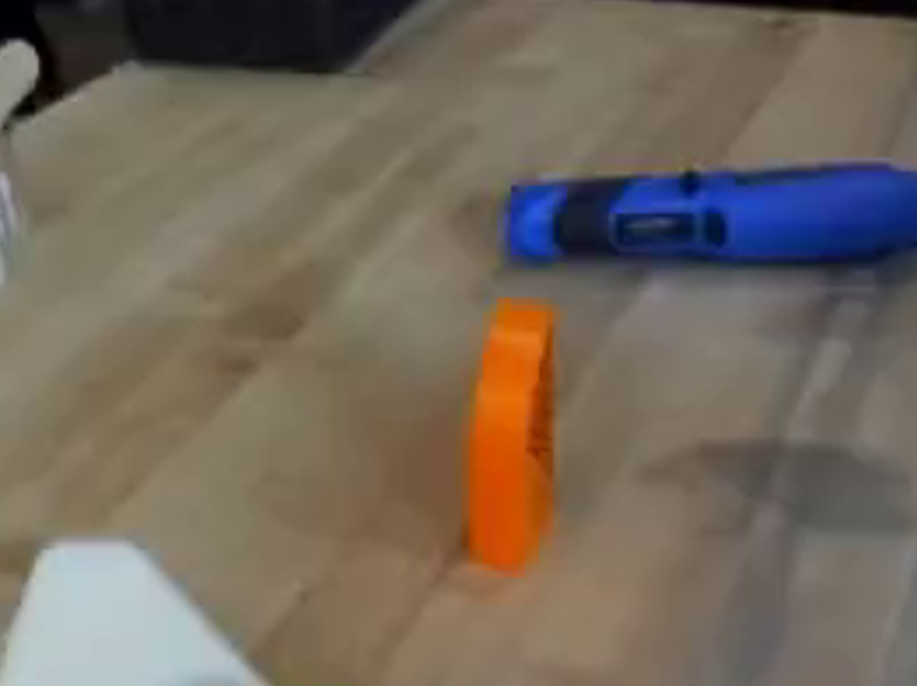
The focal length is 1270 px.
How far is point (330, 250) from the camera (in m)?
0.690
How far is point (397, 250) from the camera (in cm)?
68.3
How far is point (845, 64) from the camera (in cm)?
84.1
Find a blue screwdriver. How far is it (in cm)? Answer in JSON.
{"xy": [827, 215], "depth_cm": 60.4}
